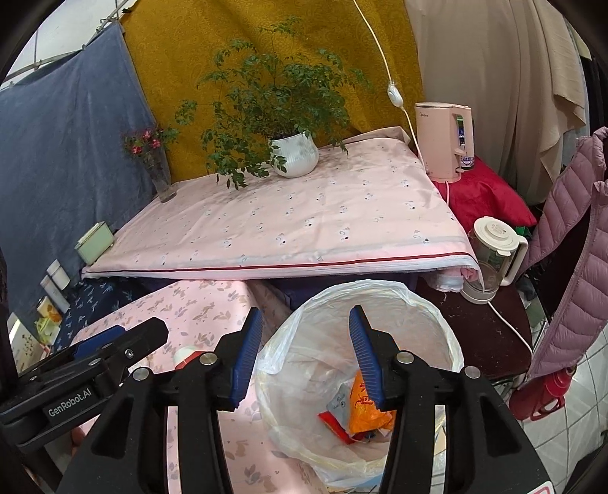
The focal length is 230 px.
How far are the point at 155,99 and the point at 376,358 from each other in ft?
4.179

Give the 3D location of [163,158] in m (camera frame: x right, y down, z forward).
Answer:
(-0.736, -0.505, 0.986)

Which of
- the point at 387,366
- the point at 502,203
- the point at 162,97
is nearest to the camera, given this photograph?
the point at 387,366

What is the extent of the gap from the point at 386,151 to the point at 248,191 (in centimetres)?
49.2

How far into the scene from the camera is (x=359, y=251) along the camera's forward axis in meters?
0.373

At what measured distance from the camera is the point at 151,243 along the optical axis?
0.656m

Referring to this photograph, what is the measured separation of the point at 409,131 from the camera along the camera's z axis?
2.347ft

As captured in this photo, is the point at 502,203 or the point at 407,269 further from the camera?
the point at 502,203

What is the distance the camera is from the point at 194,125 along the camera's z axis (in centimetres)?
89.2

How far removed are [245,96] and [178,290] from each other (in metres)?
0.553

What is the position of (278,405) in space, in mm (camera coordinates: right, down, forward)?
(-34, 188, 251)

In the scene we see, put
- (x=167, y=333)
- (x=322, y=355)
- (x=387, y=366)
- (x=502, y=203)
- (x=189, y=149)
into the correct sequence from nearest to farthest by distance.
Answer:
(x=387, y=366) → (x=167, y=333) → (x=322, y=355) → (x=502, y=203) → (x=189, y=149)

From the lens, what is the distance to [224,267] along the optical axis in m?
0.449

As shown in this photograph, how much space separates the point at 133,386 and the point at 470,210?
0.751 metres

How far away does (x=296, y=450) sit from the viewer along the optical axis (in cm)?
18.0

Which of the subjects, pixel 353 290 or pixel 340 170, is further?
pixel 340 170

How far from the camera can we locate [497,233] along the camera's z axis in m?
0.432

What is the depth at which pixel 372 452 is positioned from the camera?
20.2cm

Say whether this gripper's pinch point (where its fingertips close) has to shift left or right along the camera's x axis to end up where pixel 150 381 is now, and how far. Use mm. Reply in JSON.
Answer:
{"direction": "left", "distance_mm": 55}

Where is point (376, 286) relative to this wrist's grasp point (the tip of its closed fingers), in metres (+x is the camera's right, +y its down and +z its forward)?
(0.099, 0.007, 0.193)

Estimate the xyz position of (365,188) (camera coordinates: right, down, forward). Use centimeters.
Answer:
(14.8, -16.6, 55.5)

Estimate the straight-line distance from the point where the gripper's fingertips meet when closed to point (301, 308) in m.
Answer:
0.199

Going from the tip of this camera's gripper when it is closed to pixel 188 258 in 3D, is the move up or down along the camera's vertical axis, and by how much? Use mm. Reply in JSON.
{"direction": "up", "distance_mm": 29}

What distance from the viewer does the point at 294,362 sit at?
0.323 meters

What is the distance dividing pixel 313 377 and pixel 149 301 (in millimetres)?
418

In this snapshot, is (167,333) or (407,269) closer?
(167,333)

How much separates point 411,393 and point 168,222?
88.9 cm
